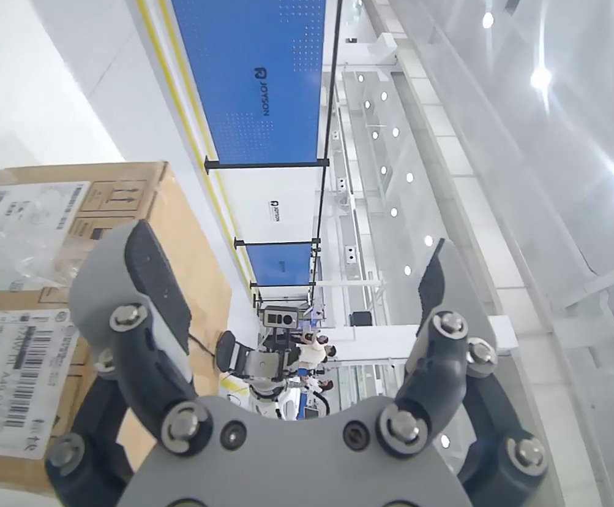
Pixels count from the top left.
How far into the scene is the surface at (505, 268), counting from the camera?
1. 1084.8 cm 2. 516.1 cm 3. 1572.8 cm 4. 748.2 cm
2
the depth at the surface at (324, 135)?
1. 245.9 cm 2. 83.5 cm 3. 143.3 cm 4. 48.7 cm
1
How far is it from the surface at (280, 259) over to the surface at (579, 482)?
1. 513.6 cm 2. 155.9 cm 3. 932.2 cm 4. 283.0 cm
1
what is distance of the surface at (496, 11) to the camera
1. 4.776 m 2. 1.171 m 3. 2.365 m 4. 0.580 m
1
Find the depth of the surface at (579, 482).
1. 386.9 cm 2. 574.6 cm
1
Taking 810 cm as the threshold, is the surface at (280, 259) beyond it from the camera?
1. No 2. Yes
1
